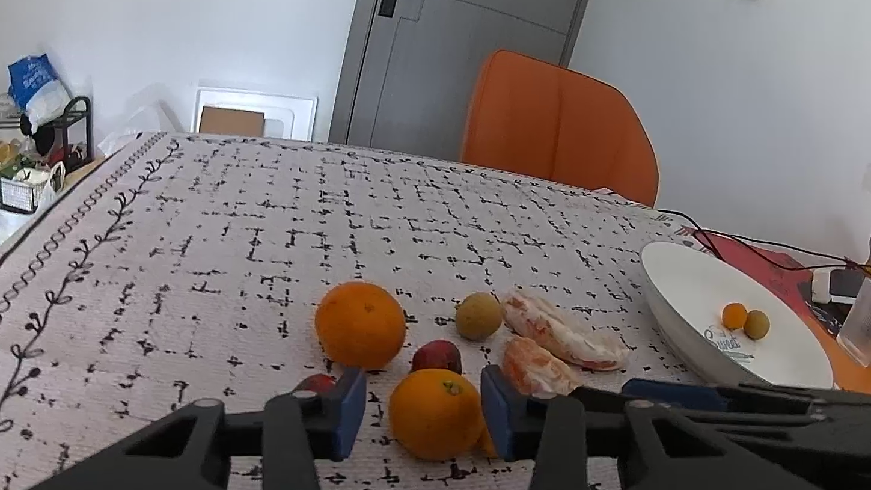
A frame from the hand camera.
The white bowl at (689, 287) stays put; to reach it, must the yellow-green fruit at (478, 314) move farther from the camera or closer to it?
Farther.
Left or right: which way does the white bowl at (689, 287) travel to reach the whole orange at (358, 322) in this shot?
Left.
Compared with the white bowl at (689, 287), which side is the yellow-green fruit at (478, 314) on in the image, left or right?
Left.
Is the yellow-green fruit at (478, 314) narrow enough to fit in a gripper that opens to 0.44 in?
No.
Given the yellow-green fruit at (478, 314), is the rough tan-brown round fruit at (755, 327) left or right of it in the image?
Right.
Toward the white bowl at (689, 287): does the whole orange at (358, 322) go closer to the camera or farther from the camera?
Farther.
